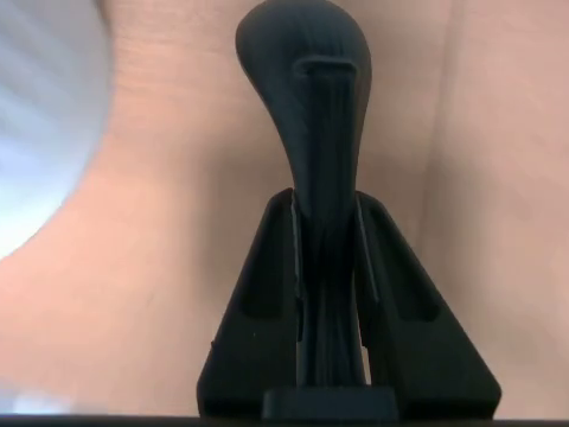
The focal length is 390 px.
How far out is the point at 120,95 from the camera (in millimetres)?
180

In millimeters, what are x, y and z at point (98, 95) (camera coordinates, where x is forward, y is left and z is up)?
(179, 85, 54)

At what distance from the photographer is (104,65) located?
0.178 metres

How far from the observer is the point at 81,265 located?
0.166 meters

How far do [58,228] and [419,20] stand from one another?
18.3cm

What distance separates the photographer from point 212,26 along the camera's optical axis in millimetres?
184

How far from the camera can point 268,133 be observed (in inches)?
6.61

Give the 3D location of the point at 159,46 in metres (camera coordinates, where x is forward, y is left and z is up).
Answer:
(0.183, 0.059, 0.078)

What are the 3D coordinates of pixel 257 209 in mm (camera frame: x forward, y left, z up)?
(163, 11, 2)

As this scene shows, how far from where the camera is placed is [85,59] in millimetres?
179

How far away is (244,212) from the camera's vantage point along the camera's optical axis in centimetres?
16.3

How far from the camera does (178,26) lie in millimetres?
185

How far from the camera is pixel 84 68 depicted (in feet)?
0.590
